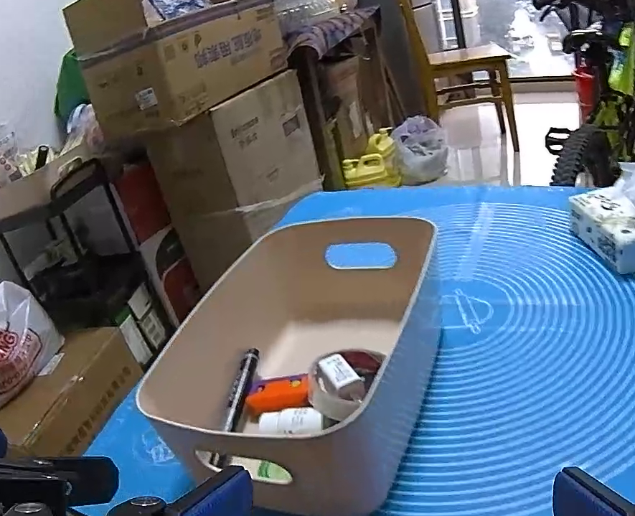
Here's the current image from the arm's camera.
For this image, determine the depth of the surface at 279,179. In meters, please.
1.44 m

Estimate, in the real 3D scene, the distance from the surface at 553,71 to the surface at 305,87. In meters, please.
2.23 m

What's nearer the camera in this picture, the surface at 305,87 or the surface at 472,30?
the surface at 305,87

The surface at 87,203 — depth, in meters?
1.35 m

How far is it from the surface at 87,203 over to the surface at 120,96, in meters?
0.34 m

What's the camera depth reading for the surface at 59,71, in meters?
1.54 m

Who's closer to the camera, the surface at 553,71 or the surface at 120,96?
the surface at 120,96

